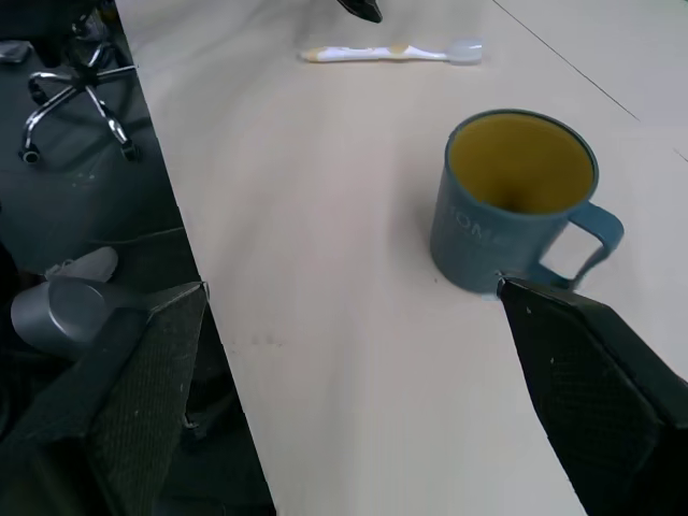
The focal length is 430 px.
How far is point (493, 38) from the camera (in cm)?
45.2
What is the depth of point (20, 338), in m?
0.43
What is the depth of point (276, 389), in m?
0.27
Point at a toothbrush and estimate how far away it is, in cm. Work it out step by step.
Location: (464, 51)
Endpoints: (302, 51), (481, 51)
Apparent size = 481 - 302 = 179 px
Physical size ≈ 18.4 cm
Depth = focal length * physical size / apparent size = 430 * 18.4 / 179 = 44.2 cm
